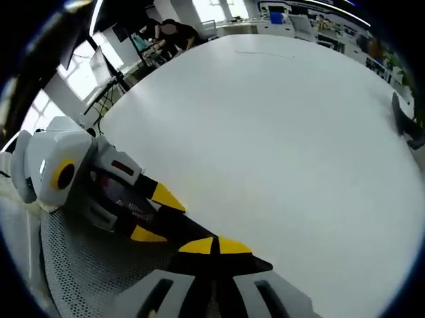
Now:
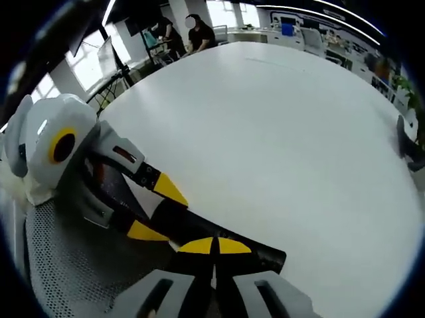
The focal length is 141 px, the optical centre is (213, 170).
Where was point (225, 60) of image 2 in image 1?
[216, 55]
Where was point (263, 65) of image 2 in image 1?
[255, 56]
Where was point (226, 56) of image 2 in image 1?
[218, 51]
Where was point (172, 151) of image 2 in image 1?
[171, 152]
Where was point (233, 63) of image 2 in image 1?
[225, 58]
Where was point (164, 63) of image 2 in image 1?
[157, 64]
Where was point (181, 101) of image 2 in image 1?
[176, 102]
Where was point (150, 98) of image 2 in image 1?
[146, 101]
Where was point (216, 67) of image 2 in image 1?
[208, 63]
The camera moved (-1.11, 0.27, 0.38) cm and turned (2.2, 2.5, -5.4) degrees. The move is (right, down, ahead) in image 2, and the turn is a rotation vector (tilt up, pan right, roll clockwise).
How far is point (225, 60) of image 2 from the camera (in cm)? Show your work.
Same point in image 1: (216, 55)
Lens distortion: too large to triangulate
Depth by eye ≈ 44.1 cm
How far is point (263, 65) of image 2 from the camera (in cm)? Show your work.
Same point in image 1: (255, 56)
Lens distortion: too large to triangulate
Depth by eye ≈ 36.0 cm
